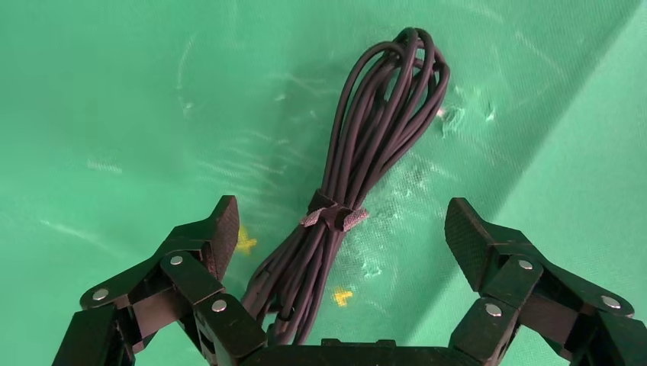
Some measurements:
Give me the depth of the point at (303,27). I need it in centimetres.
16.5 centimetres.

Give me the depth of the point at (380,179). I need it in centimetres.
17.8 centimetres.

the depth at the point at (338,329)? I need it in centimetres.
19.4 centimetres.

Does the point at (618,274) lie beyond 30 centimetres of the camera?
No.

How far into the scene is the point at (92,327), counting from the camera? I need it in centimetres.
8.0 centimetres.

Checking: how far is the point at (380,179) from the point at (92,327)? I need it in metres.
0.136 metres.

